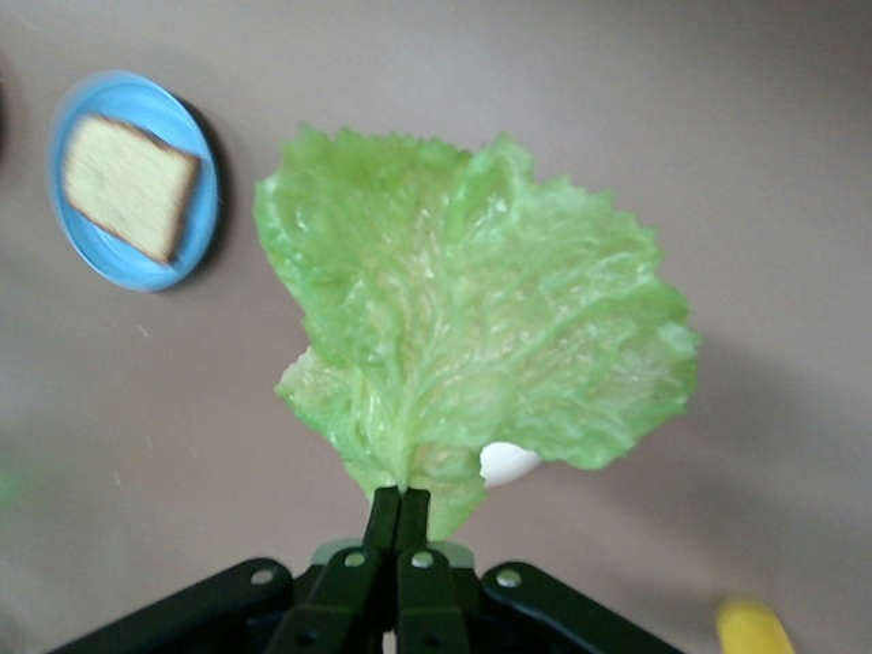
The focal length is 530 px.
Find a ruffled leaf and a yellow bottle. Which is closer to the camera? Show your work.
Ruffled leaf: at (470, 320), depth ≈ 14.6 cm
Yellow bottle: at (752, 631), depth ≈ 38.5 cm
Compare the depths: 14.6 < 38.5
Closer to the camera: ruffled leaf
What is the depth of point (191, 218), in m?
0.495
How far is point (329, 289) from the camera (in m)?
0.150
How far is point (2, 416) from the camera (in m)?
0.665
